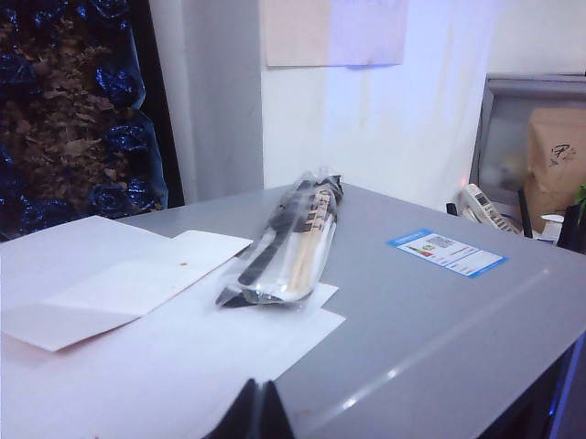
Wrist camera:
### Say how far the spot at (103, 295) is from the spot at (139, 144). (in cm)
32.1 centimeters

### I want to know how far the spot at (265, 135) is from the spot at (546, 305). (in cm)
39.7 centimeters

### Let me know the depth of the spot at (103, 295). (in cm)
20.9 centimeters

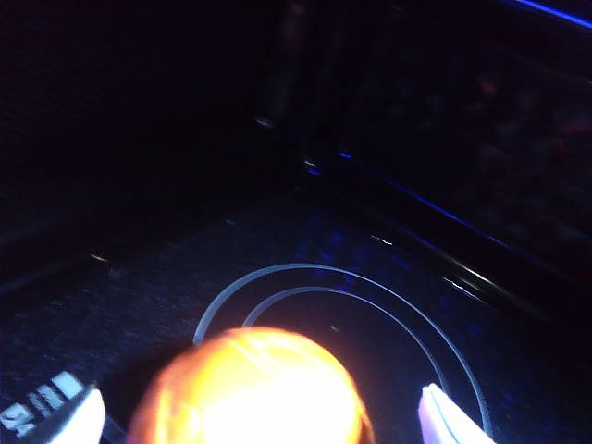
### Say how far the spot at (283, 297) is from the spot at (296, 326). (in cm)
2.1 centimeters

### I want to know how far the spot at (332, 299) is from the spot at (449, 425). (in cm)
16.8 centimeters

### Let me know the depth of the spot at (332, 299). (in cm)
24.9 centimeters

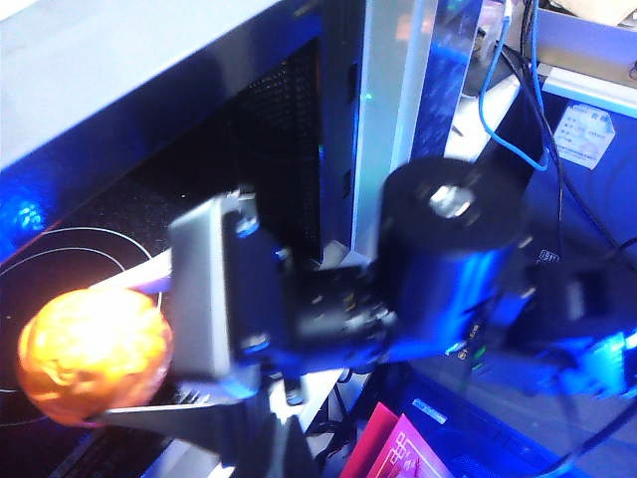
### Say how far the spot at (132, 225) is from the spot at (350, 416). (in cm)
45.9 centimeters

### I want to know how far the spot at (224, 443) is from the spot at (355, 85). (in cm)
20.5 centimeters

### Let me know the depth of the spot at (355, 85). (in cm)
26.8 centimeters

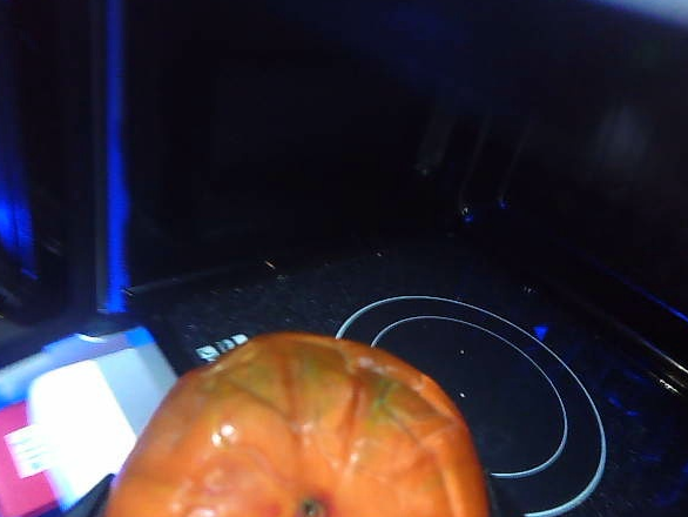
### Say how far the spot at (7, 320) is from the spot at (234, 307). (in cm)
11.6 centimeters

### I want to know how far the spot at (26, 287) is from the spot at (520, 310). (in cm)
30.6 centimeters

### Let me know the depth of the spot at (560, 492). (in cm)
25.3 centimeters

